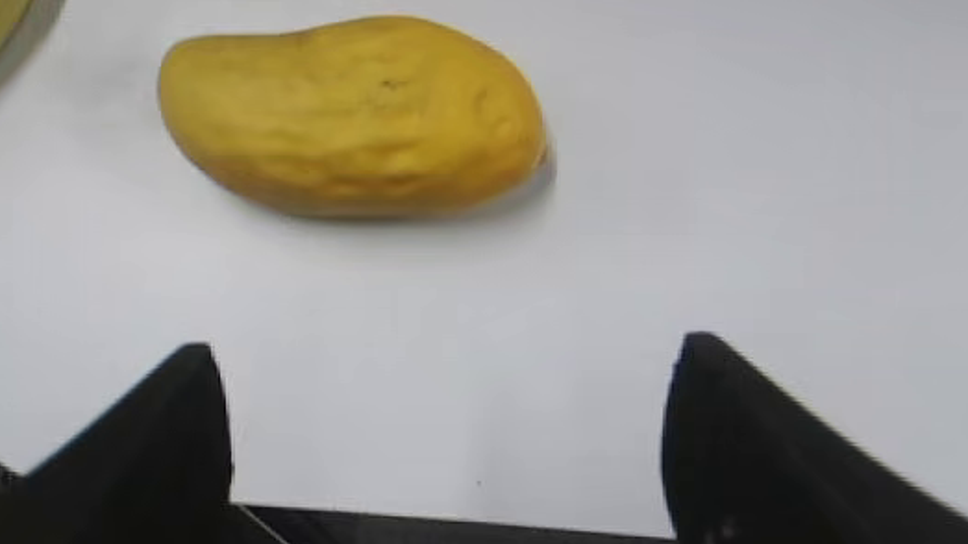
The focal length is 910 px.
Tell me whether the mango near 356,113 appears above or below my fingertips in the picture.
Above
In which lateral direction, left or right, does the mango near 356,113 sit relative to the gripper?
Left
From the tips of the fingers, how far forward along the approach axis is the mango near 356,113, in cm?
Roughly 14.3 centimetres
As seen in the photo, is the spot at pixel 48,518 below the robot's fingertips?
Yes
